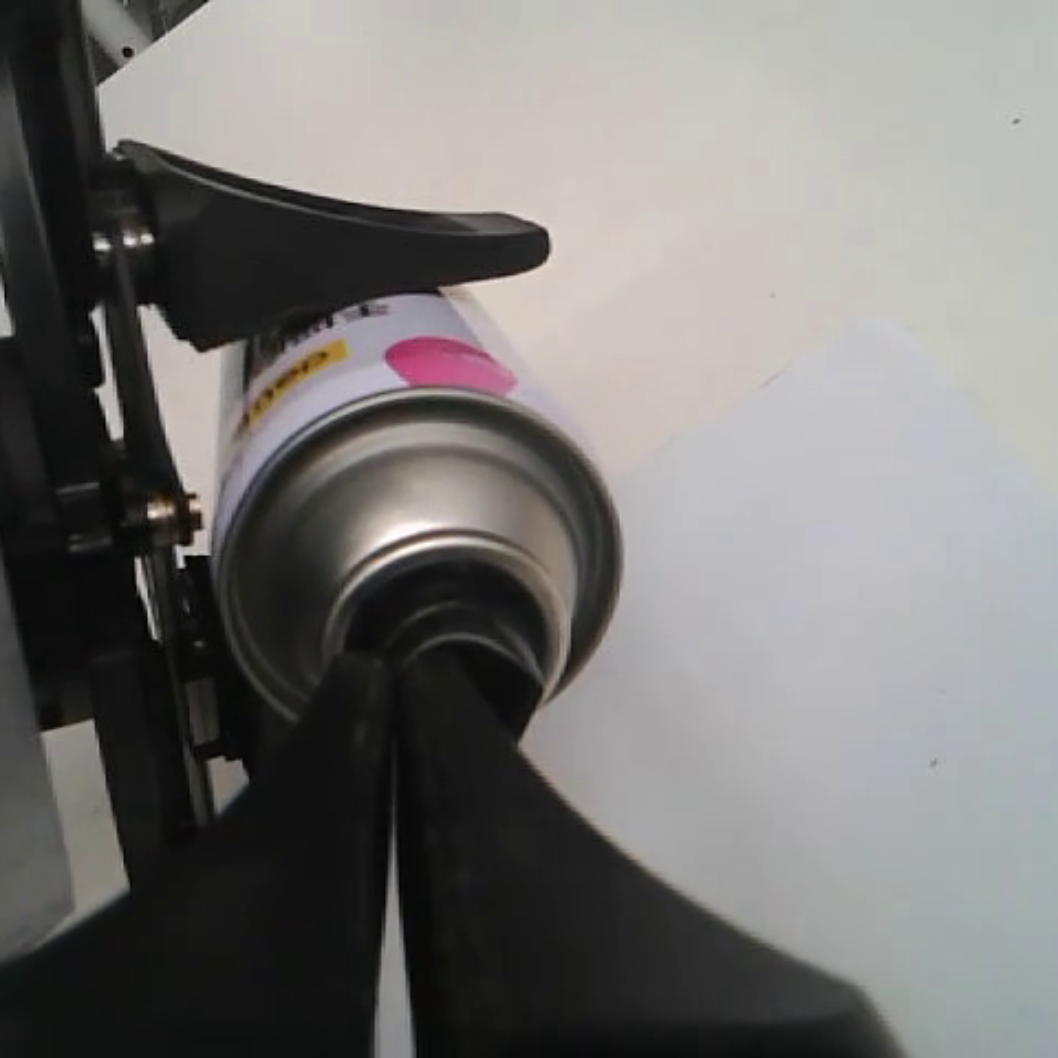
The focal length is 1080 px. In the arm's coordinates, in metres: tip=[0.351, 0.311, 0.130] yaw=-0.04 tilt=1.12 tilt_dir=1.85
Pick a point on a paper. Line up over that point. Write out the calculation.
Paper: pixel (825, 721)
Spot straight below the gripper: (768, 1046)
Gap right in the picture: about 0.026 m
Gap up in the picture: about 0.065 m
Picture right, in the arm's axes = (cos(yaw), sin(yaw)) = (cos(-0.04), sin(-0.04)) = (0.999, -0.040)
Picture up, in the arm's axes = (-sin(yaw), cos(yaw)) = (0.040, 0.999)
Move = gap right * picture right + gap up * picture up = 0.026 * (0.999, -0.040) + 0.065 * (0.040, 0.999) = (0.029, 0.064) m
Target = tip + move = (0.351, 0.311) + (0.029, 0.064) = (0.380, 0.375) m
Distance to move = sqrt(0.029^2 + 0.064^2) = 0.070 m
Lined up to begin with (within 0.02 m)? 0.070 >= 0.02, so no
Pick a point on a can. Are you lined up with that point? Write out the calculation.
Can: pixel (413, 494)
Spot straight below the gripper: (768, 1046)
Gap right in the picture: about 0.000 m
Gap up in the picture: about 0.044 m
Picture right, in the arm's axes = (cos(yaw), sin(yaw)) = (cos(-0.04), sin(-0.04)) = (0.999, -0.040)
Picture up, in the arm's axes = (-sin(yaw), cos(yaw)) = (0.040, 0.999)
Move = gap right * picture right + gap up * picture up = 0.000 * (0.999, -0.040) + 0.044 * (0.040, 0.999) = (0.002, 0.044) m
Target = tip + move = (0.351, 0.311) + (0.002, 0.044) = (0.353, 0.355) m
Distance to move = sqrt(0.002^2 + 0.044^2) = 0.044 m
Lined up (within 0.02 m)? 0.044 >= 0.02, so no
